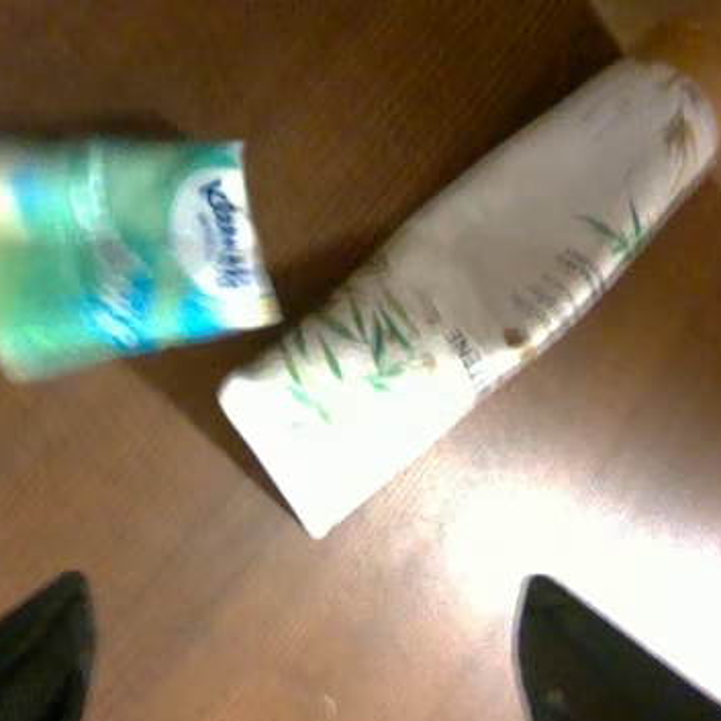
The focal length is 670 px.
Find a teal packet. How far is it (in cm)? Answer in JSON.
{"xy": [107, 225], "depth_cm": 16.4}
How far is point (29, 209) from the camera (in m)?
0.164
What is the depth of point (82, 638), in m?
0.091
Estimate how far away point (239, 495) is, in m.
0.222
